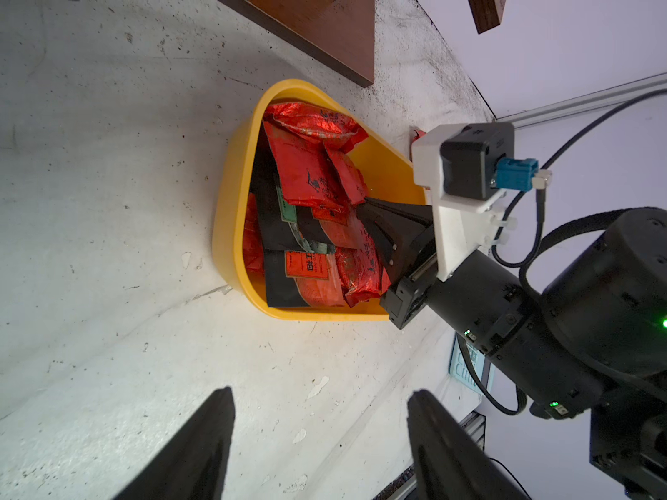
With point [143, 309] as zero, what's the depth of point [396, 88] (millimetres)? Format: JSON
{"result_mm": 224}

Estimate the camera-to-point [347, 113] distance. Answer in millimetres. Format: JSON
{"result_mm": 236}

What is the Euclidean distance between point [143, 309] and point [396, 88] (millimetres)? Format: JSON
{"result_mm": 409}

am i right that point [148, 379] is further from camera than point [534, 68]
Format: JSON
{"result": false}

